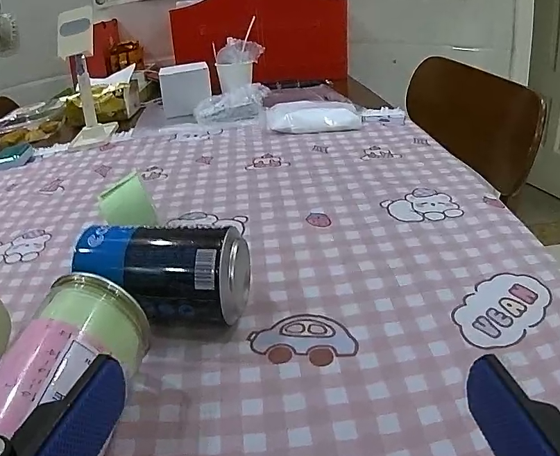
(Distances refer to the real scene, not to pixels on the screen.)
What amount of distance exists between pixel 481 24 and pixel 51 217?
126.9cm

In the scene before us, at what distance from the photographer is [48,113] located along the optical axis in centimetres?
75.6

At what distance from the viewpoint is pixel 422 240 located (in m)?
0.368

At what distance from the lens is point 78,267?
267 millimetres

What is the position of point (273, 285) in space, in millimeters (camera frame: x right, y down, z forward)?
(-5, 44, 327)

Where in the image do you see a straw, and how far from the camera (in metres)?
(248, 29), 0.907 metres

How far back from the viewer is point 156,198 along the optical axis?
0.476m

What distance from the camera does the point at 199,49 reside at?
93.7 centimetres

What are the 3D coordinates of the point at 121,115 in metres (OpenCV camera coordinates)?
(-0.309, -0.218, 0.776)

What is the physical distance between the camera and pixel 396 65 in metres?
1.178

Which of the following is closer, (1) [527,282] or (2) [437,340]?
(2) [437,340]

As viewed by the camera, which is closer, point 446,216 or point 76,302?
point 76,302

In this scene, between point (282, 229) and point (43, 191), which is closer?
point (282, 229)

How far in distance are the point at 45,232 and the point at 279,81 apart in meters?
0.697

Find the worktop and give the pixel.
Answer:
[365,315]

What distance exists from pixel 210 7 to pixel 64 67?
51.8 cm

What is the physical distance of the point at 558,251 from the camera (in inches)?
62.18

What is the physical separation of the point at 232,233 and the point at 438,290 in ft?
0.521

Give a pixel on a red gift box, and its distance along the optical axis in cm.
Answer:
(295, 28), 91.9 cm

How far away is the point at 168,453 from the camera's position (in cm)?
20.4
